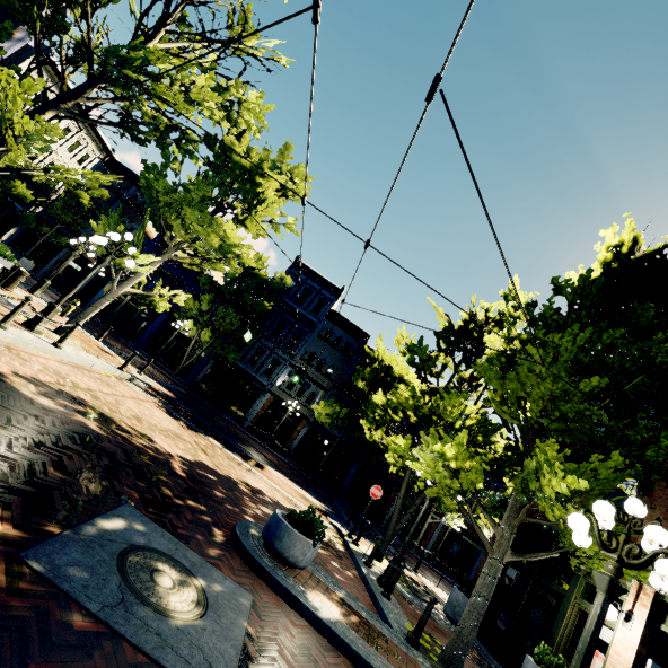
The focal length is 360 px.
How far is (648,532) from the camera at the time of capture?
426cm

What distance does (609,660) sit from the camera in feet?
24.2

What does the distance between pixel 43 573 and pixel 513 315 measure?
1055 centimetres

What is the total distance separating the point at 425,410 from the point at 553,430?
210 inches

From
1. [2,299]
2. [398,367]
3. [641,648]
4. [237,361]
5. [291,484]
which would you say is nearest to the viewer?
[641,648]

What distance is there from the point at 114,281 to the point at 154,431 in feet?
18.3

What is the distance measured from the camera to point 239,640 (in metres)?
3.74

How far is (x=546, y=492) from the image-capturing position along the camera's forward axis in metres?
6.07

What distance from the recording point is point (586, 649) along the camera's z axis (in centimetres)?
417

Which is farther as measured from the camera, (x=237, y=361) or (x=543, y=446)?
(x=237, y=361)

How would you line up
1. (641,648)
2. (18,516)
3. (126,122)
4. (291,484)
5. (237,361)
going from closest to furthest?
(18,516) < (641,648) < (126,122) < (291,484) < (237,361)

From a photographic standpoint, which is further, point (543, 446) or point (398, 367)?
point (398, 367)

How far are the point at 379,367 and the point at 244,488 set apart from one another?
1691 cm

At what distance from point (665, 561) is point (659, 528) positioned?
409mm

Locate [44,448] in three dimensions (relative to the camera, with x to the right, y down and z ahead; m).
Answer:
(-3.73, 1.48, 4.79)

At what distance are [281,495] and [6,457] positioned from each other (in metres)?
9.81

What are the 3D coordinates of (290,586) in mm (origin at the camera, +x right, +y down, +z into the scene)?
(-637, 3772, 5454)

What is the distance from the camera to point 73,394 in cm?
775

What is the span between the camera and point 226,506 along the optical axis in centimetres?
757

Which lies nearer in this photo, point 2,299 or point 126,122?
point 126,122

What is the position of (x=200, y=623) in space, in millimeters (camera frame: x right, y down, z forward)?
(-1293, 2819, 3582)

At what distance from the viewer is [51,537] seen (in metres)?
3.34

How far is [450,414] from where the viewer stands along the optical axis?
482 inches
